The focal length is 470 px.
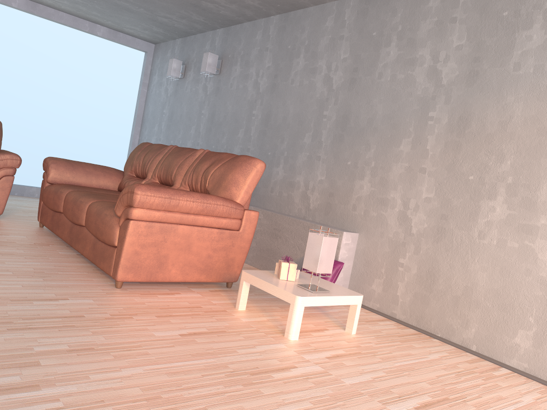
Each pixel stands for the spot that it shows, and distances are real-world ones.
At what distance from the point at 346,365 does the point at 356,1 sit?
9.92ft

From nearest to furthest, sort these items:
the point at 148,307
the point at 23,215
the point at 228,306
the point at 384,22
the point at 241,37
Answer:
the point at 148,307, the point at 228,306, the point at 384,22, the point at 23,215, the point at 241,37

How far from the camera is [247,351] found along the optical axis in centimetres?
225

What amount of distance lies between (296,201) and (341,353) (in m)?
1.98

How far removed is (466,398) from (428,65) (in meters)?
2.24

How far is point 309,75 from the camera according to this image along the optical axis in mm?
4332

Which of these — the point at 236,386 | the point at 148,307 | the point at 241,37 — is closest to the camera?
the point at 236,386

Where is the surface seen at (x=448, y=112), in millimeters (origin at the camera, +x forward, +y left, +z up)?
(3206, -1187, 624)

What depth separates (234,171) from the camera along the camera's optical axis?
3326mm

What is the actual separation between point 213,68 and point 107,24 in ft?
6.53

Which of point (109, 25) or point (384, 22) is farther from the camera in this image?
point (109, 25)

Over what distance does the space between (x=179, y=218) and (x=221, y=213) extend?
11.9 inches

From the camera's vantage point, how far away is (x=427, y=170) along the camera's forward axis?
3.28 m

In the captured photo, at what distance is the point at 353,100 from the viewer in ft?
12.7

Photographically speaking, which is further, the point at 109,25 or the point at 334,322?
the point at 109,25

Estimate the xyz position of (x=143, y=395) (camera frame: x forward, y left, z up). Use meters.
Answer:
(1.65, 0.45, -0.66)

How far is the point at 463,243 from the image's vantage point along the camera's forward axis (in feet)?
9.93

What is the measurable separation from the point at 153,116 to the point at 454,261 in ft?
16.4

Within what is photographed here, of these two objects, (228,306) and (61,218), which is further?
(61,218)

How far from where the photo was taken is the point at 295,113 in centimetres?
441

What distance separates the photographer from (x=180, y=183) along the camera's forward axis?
3.81 meters

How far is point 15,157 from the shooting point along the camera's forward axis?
4328mm

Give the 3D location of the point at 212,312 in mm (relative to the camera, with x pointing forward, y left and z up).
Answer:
(2760, 353, -624)
